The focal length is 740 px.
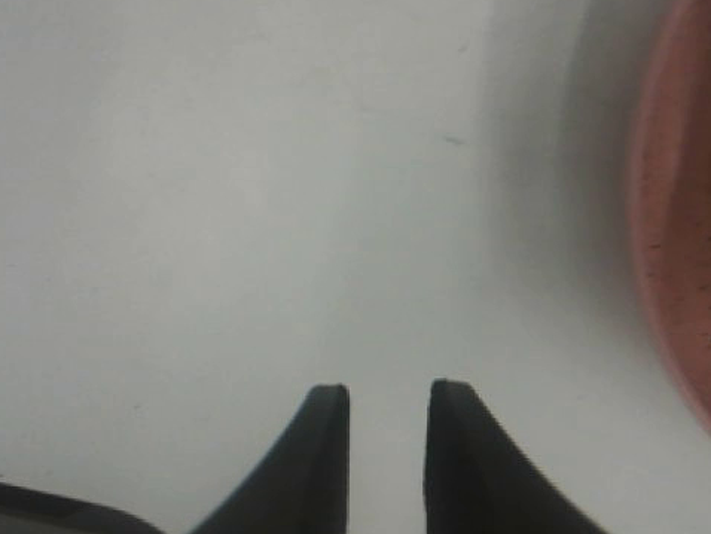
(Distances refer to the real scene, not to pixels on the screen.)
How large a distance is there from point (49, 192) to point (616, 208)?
172 millimetres

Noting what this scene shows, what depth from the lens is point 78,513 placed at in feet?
0.842

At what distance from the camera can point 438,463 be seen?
10.5 centimetres

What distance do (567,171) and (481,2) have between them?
55 millimetres

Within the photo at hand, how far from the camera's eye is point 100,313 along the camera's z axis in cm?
24.0

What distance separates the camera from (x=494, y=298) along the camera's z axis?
22.8cm

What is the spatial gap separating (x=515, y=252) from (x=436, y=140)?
42mm

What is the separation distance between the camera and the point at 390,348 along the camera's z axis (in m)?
0.234

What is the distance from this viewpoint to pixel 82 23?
0.221 m

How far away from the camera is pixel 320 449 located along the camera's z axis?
0.309ft

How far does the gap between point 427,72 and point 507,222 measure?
5.1cm

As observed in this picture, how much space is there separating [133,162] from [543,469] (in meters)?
0.160

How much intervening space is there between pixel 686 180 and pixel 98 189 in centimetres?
17.2

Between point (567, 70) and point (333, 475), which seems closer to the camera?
point (333, 475)

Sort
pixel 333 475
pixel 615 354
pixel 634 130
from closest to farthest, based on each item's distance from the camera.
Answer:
pixel 333 475, pixel 634 130, pixel 615 354

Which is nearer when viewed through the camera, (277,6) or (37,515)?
(277,6)

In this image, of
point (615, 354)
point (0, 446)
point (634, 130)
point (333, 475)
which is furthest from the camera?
point (0, 446)

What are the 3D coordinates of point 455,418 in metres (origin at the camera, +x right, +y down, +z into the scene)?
(0.014, 0.021, 0.103)

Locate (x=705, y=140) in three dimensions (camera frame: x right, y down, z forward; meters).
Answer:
(0.096, -0.035, 0.201)

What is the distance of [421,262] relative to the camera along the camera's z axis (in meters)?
0.227

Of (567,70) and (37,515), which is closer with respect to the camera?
(567,70)

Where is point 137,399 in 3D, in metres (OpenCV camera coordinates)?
(-0.070, 0.043, 0.245)

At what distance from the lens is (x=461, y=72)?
214 mm
